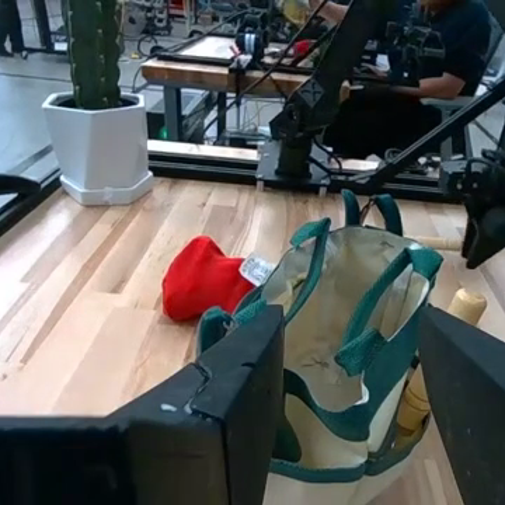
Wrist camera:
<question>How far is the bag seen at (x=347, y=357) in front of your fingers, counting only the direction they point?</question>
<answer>around 10.9 centimeters</answer>
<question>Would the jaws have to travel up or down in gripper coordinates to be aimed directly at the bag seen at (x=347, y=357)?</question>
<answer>down</answer>
